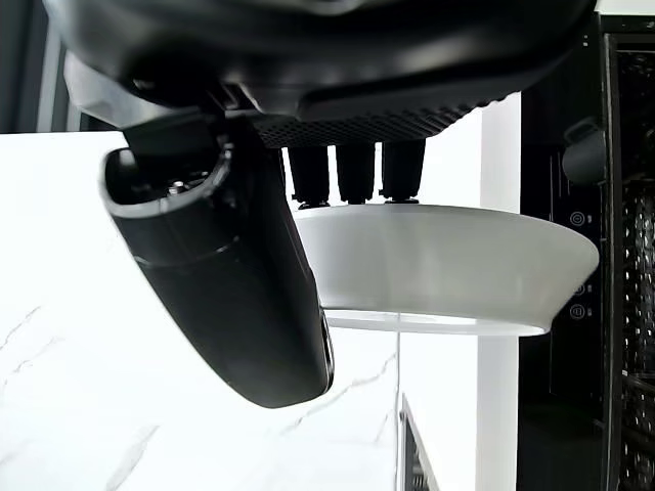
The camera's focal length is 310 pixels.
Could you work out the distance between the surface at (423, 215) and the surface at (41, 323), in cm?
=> 96.2 centimeters or so.
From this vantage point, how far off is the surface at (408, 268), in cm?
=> That's 11.0 centimeters.
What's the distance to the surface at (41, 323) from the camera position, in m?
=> Maybe 0.727 meters.
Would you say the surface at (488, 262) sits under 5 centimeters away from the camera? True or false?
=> false
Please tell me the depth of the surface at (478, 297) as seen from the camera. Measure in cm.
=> Around 11.3 centimeters.
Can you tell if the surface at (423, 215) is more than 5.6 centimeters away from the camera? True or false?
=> true
